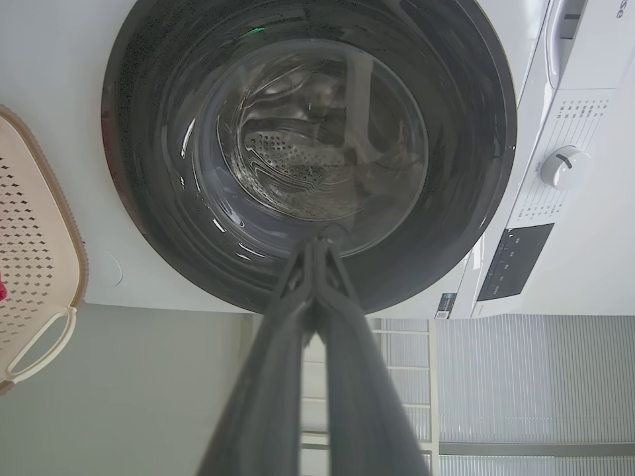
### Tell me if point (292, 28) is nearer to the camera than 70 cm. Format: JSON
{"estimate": true}

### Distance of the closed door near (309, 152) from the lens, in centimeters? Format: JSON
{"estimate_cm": 48.3}

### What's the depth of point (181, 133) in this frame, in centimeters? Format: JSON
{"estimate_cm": 41.3}

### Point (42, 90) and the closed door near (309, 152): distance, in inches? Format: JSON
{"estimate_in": 14.0}

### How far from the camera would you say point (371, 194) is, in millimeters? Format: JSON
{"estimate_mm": 482}

